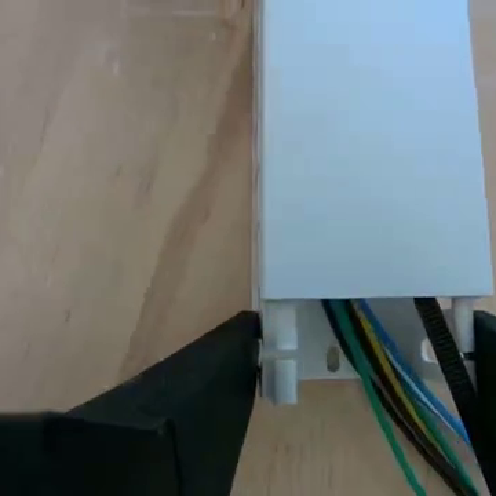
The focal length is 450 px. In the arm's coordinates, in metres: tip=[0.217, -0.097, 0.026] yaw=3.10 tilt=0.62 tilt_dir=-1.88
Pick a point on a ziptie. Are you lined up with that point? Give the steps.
Ziptie: pixel (442, 350)
Spot straight below the gripper: (342, 332)
Error right in the picture ≈ 0.014 m
Error up in the picture ≈ -0.005 m
Picture right, in the arm's axes = (cos(yaw), sin(yaw)) = (cos(3.10), sin(3.10)) = (-0.999, 0.042)
Picture up, in the arm's axes = (-sin(yaw), cos(yaw)) = (-0.042, -0.999)
Move = error right × picture right + error up × picture up = 0.014 × (-0.999, 0.042) + (-0.005) × (-0.042, -0.999) = (-0.014, 0.006) m
Target = tip + move = (0.217, -0.097) + (-0.014, 0.006) = (0.203, -0.091) m
Distance to move = √((-0.014)² + 0.006²) = 0.015 m
Lined up (within 0.02 m)? 0.015 < 0.02, so yes
